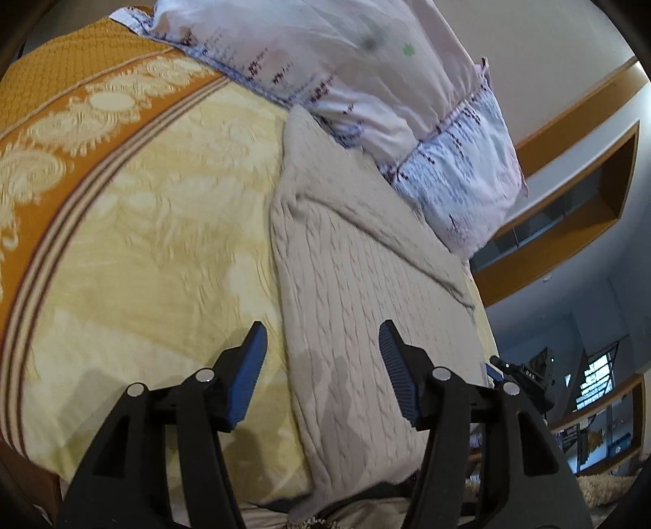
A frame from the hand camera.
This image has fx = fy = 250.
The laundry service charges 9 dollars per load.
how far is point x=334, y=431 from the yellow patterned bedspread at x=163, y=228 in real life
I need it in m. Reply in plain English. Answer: Between the yellow patterned bedspread at x=163, y=228 and point x=334, y=431, the distance is 0.141 m.
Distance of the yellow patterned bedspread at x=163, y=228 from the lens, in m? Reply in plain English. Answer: Looking through the camera, the yellow patterned bedspread at x=163, y=228 is about 0.108 m away.
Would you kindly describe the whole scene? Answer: A beige cable-knit garment or cloth lies on a bed with a yellow and orange patterned cover, next to pillows in pale floral cases. Two black gripper jaws reach in from the bottom of the view. On the right, wooden-framed shelves or openings and a bright window can be seen in the room, which looks tilted and curved by the lens.
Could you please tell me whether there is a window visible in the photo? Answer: Yes, there is.
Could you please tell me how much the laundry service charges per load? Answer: The laundry service charges 9 dollars per load.
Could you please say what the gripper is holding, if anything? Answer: Nothing; its jaws are open.
